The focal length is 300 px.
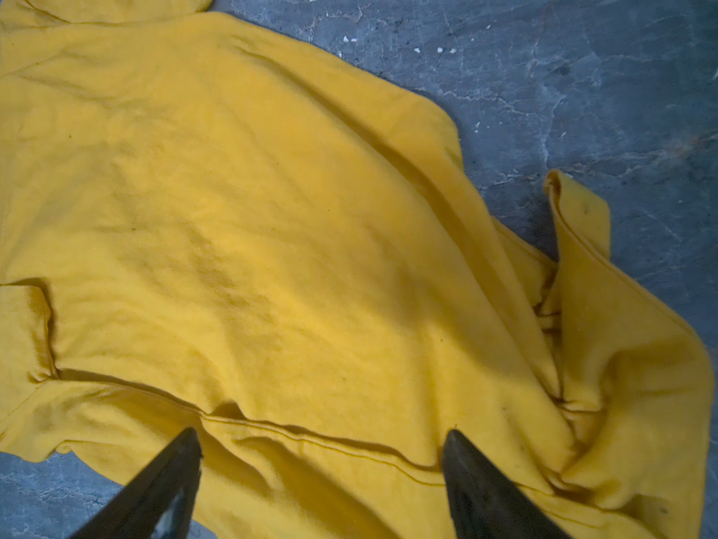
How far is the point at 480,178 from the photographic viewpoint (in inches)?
7.42

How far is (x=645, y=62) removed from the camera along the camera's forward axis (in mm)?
179

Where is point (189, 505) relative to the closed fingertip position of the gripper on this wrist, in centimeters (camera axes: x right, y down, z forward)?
(-3.9, 1.2, -1.3)

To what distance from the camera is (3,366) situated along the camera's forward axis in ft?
0.740

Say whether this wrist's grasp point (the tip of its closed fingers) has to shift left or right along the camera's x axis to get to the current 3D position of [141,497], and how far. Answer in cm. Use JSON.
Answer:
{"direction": "left", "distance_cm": 3.9}

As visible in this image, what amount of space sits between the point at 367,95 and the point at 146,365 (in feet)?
0.783

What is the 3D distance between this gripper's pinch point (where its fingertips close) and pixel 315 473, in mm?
119

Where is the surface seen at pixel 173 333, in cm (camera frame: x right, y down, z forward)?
(-13.7, 4.4, 20.9)

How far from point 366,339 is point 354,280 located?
35 millimetres

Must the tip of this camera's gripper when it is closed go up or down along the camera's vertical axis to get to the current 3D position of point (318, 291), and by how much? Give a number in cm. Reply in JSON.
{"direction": "up", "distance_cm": 3.8}

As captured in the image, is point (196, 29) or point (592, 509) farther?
point (196, 29)

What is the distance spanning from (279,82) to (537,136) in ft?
0.542

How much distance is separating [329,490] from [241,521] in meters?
0.063

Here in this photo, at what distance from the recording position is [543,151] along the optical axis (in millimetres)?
184

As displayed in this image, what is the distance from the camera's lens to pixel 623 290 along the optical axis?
157 mm

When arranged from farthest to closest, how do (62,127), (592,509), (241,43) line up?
(62,127) → (241,43) → (592,509)

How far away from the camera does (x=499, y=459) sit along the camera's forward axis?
0.178m

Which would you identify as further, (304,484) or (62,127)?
(62,127)

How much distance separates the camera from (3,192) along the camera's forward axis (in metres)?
0.238

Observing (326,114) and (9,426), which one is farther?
(9,426)

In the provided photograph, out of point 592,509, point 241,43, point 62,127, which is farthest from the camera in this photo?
point 62,127

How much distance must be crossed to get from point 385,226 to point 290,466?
153 mm

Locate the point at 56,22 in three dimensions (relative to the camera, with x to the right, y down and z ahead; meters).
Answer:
(-0.257, -0.197, 0.231)

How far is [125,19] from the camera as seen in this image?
221mm

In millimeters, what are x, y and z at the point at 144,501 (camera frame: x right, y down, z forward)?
(-48, 48, 62)

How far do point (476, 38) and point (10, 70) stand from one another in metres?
0.386

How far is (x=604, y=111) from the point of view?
0.592 ft
